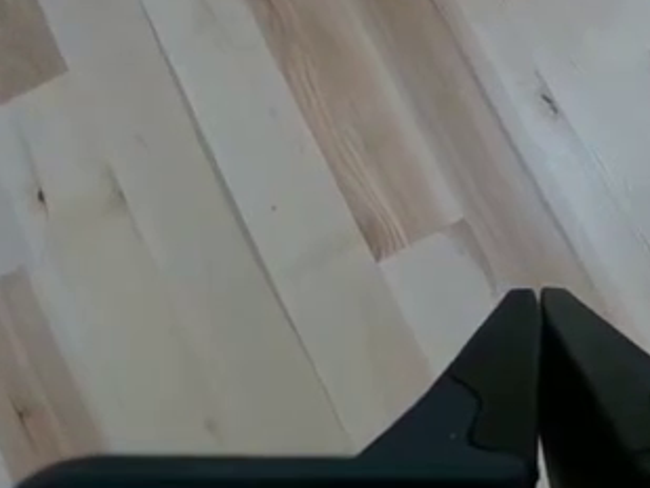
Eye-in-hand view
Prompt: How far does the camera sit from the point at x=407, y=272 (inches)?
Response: 11.7 in

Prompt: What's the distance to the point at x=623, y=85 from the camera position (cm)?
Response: 28.6 cm

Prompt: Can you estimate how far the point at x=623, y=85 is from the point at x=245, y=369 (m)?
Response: 0.209 m

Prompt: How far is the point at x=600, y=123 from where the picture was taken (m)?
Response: 0.287 m

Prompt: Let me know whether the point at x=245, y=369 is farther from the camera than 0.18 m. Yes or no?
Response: Yes

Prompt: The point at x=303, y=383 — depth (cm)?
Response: 30.3 cm

